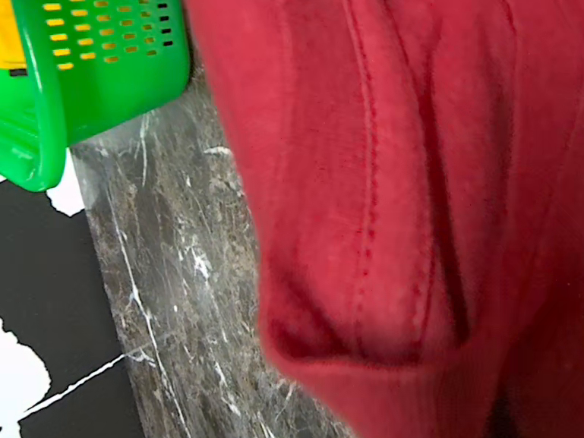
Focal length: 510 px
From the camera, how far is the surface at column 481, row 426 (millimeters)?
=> 75 mm
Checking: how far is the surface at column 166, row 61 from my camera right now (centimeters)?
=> 34.0 cm
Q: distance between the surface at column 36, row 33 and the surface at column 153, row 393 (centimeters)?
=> 43.4 cm
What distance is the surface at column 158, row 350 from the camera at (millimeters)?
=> 589 mm
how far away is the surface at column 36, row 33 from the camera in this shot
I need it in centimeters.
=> 28.6 cm
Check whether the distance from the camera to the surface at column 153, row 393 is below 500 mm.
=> No
